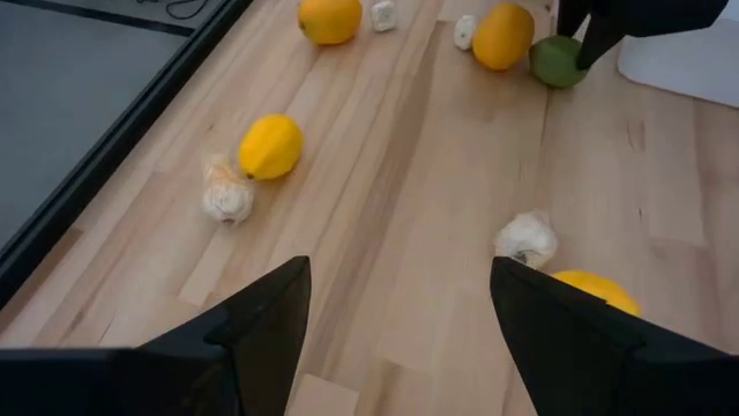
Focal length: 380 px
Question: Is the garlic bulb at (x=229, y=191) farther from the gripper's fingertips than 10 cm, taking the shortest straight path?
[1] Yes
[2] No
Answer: 1

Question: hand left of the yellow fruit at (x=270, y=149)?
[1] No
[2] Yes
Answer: 1

